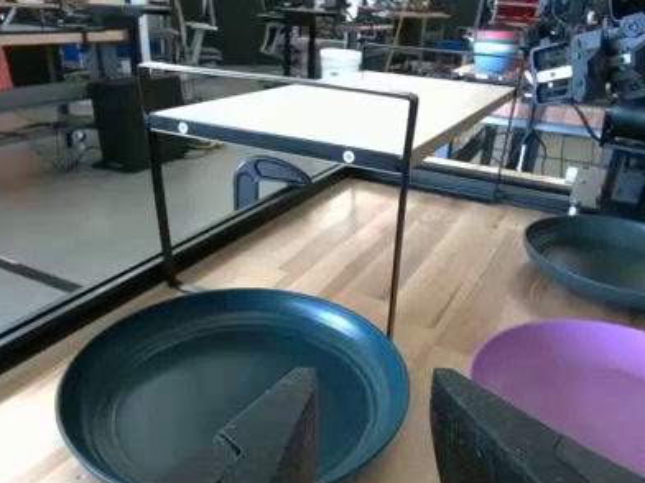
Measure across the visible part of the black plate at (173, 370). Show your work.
Actual size ≈ 19.5 cm
Opposite edges: (57, 393), (406, 384)
Size in the image = √((406 − 57)² + (393 − 384)²) = 349 px
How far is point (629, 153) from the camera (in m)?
0.63
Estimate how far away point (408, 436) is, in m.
0.32
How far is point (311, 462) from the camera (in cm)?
9.6
